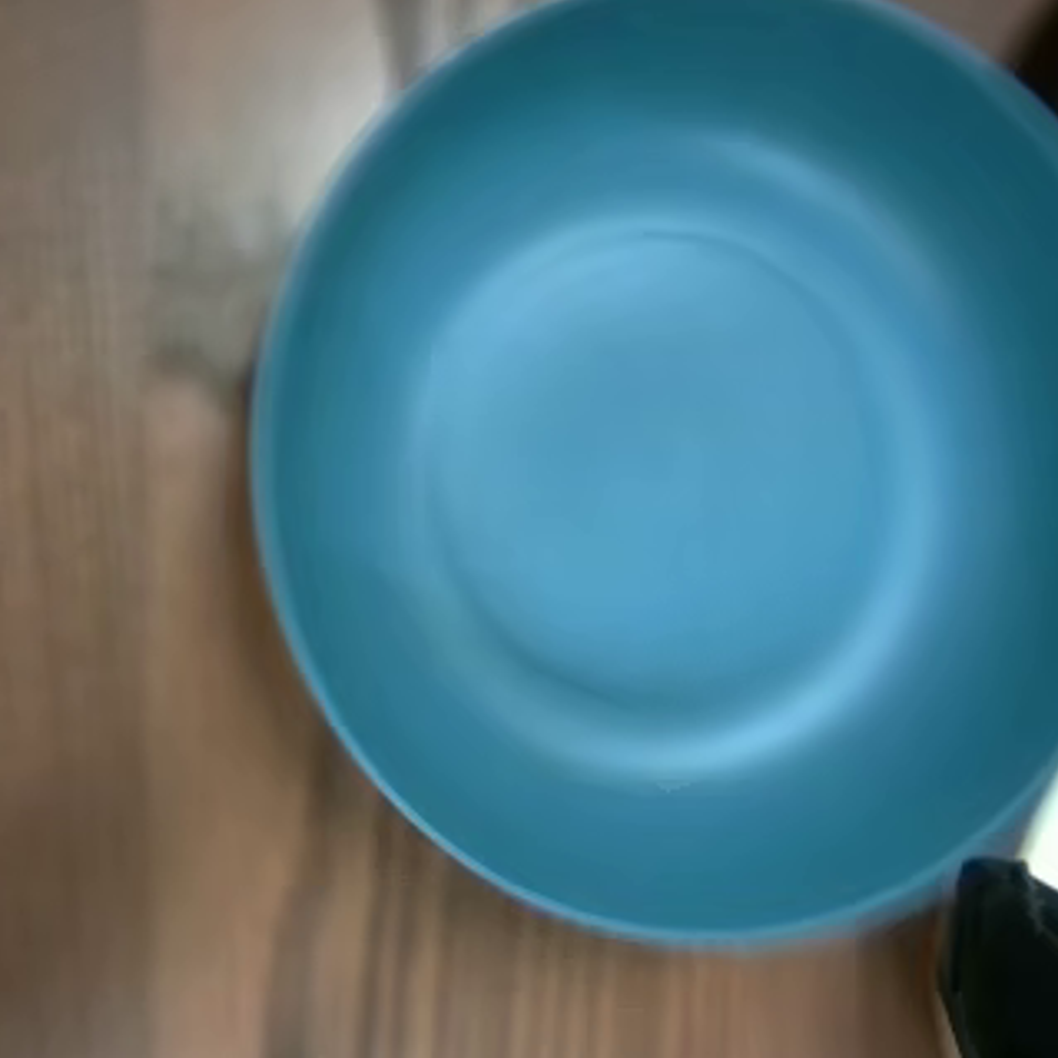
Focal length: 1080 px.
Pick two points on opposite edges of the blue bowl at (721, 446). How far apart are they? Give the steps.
True size: about 20.6 cm
Opposite edges: (435, 837), (986, 65)
Apparent size = sqrt((986 - 435)^2 + (837 - 65)^2) = 948 px
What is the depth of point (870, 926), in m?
0.278
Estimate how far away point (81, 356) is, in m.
0.244
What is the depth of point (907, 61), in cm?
23.8
